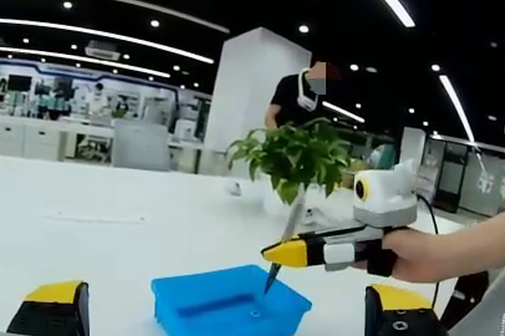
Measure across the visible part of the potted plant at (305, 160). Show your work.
Real size ≈ 31.7 cm
Opposite edges: (249, 170), (346, 154)
Size in the image = √((346 - 249)² + (170 - 154)²) = 98 px
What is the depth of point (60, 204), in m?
0.534
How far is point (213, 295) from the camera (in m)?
0.326
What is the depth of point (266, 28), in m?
3.459
